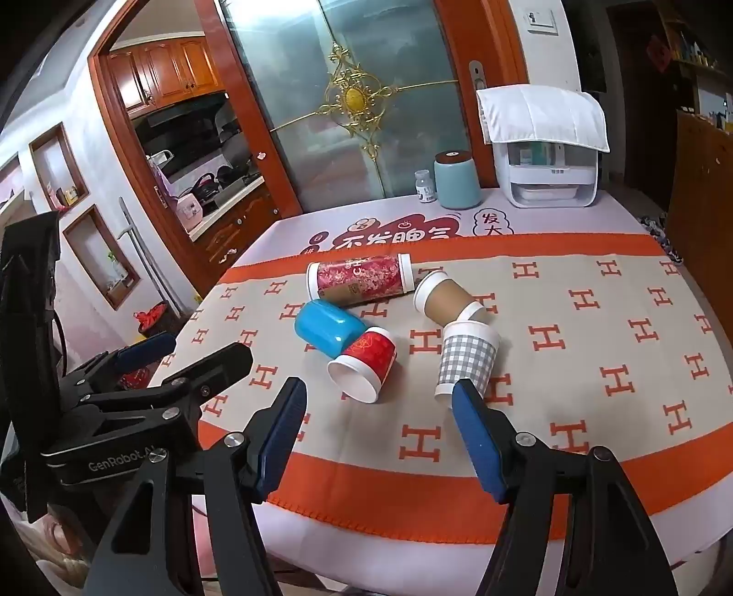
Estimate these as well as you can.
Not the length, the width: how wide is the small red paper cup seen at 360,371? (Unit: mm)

Just about 60 mm.

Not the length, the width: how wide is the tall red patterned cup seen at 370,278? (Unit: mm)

Just about 72 mm.

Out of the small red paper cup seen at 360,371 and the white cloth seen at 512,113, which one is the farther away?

the white cloth

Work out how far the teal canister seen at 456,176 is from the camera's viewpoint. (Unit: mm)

597 mm or so.

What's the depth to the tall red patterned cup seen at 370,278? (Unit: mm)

446 mm, roughly.

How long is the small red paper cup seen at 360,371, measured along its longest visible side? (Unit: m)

About 0.094 m.

